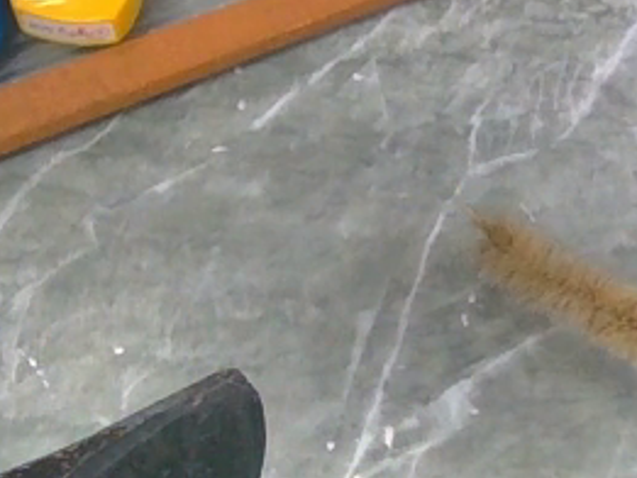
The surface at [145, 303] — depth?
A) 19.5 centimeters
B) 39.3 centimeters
B
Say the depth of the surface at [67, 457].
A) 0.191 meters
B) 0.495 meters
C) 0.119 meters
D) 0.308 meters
C
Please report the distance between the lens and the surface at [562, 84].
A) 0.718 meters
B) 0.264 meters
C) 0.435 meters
C
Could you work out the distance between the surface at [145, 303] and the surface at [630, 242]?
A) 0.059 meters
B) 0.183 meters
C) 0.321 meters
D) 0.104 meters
B
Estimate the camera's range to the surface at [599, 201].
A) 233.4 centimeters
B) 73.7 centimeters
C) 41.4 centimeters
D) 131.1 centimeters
C
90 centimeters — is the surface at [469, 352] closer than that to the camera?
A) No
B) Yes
B
